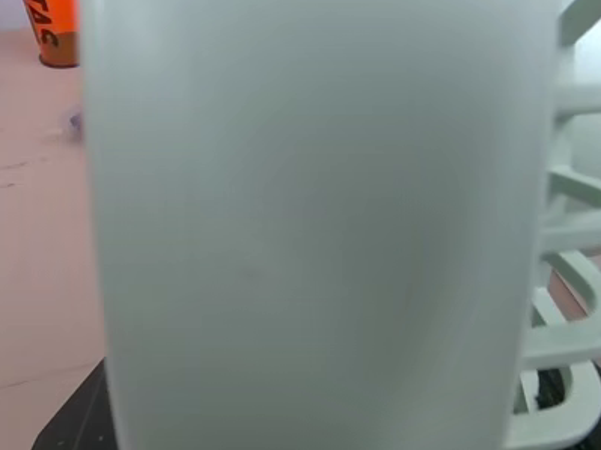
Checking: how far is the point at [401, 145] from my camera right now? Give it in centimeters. 5.4 centimeters from the camera.
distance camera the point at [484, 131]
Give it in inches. Maybe 2.2 inches.
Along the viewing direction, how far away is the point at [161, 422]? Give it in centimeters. Depth: 5.9 centimeters.
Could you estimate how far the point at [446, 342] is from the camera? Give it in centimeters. 6.0 centimeters or so.
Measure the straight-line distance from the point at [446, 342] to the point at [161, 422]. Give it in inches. It's about 1.2 inches.
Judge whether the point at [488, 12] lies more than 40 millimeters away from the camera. Yes.
